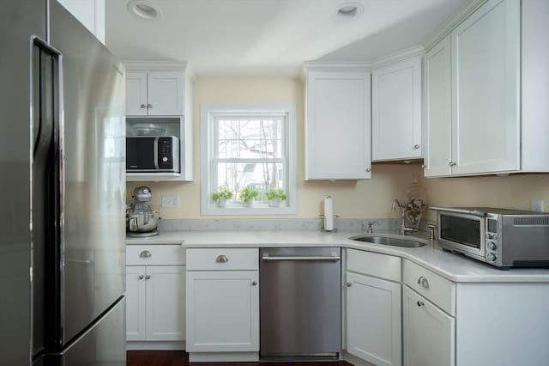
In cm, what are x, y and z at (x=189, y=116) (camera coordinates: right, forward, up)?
(-76, 251, 59)

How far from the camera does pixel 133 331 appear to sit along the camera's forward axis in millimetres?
2166

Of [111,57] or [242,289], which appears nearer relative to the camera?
[111,57]

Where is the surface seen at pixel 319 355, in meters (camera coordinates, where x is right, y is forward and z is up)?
(0.34, 2.14, -1.31)

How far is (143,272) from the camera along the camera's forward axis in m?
2.15

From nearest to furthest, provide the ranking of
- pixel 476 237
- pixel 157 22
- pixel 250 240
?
pixel 476 237
pixel 157 22
pixel 250 240

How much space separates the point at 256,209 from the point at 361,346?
4.50 feet

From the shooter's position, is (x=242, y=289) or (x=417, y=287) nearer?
(x=417, y=287)

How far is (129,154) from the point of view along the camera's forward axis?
2232 mm

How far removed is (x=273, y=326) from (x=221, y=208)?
1124 millimetres

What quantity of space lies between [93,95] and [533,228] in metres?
1.88

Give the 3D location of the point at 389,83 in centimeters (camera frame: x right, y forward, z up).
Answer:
(91, 223, 78)

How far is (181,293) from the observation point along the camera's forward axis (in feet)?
7.09

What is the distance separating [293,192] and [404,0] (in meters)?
1.64

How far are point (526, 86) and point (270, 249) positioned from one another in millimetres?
1686

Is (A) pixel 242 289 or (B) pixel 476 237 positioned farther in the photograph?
(A) pixel 242 289

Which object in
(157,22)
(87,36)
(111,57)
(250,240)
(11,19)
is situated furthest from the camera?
(250,240)

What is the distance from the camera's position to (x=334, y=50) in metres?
2.15

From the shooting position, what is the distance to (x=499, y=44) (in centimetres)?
139

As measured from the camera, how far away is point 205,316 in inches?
80.7

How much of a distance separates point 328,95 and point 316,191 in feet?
2.85

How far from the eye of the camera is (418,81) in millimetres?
2100

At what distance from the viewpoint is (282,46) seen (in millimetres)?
2090
